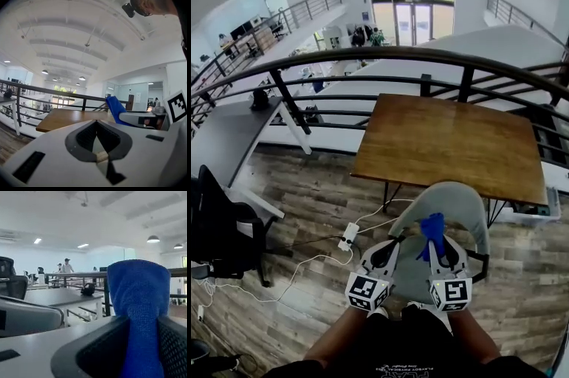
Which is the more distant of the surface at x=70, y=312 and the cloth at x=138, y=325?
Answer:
surface at x=70, y=312
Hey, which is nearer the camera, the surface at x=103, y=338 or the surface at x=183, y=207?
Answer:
surface at x=103, y=338
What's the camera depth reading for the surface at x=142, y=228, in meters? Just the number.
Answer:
4.97
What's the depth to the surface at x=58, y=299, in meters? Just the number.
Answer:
1.41
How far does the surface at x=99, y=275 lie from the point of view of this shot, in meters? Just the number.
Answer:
1.69
